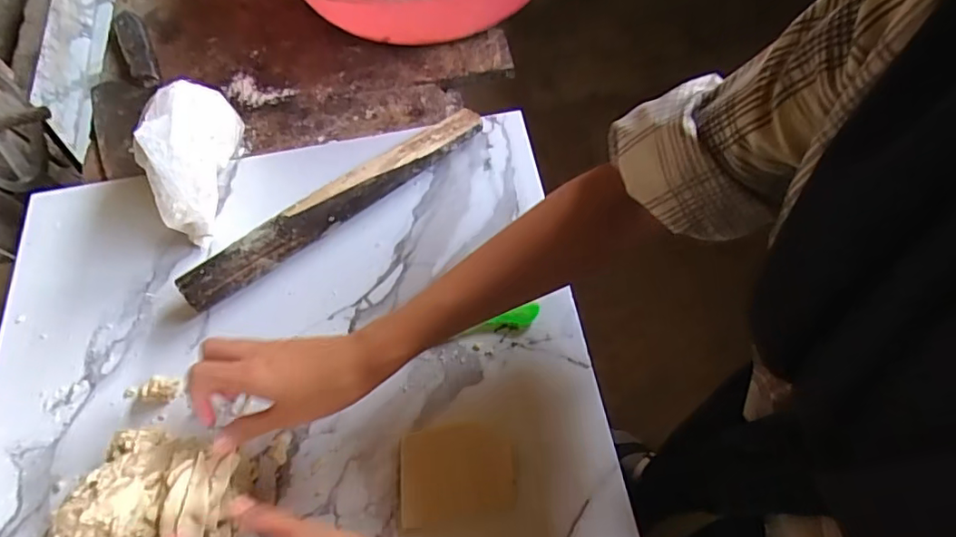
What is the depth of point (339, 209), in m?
0.483
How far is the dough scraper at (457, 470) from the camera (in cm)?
40.8
